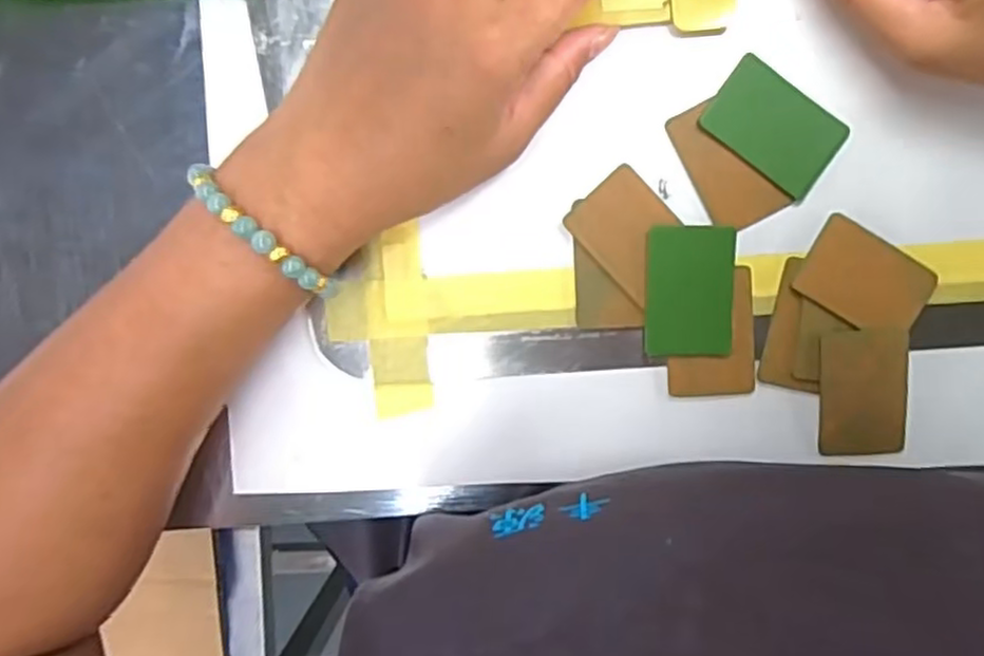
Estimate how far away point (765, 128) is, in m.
0.29
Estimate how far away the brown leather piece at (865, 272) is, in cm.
29.3
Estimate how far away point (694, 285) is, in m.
0.29
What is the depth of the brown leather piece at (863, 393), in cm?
29.5
